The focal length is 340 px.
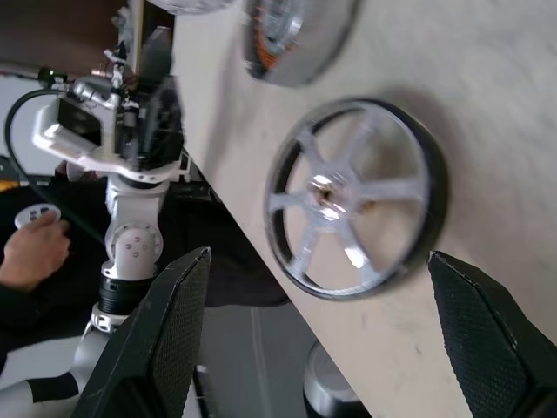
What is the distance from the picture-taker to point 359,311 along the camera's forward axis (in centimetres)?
16.8

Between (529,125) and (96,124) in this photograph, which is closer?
(529,125)

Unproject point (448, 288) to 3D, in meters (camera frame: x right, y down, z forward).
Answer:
(0.046, 0.021, 0.089)

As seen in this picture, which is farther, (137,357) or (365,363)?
(365,363)

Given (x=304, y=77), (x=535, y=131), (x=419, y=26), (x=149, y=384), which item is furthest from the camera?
(x=304, y=77)

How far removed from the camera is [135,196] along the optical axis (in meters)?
0.34

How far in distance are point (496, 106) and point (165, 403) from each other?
0.433 ft

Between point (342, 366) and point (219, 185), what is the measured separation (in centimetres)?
22.7

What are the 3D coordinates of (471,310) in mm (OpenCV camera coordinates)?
(46, 23, 79)

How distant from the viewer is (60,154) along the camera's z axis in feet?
0.86

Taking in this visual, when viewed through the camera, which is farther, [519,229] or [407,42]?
[407,42]

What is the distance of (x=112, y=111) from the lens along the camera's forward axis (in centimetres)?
28.4

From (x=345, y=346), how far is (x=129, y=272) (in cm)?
27.1

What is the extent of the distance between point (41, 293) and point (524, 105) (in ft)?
2.33

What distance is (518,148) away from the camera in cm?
11.1

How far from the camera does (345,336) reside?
178 millimetres

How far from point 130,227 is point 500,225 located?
0.32m

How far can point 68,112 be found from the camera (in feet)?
0.85

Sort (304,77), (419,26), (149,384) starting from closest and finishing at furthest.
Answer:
(149,384) → (419,26) → (304,77)

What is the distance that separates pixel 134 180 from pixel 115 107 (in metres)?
0.07

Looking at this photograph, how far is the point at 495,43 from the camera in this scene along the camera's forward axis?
0.389ft

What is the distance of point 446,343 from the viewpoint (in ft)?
0.30

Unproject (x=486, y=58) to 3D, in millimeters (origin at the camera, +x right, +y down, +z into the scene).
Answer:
(76, -54, 121)
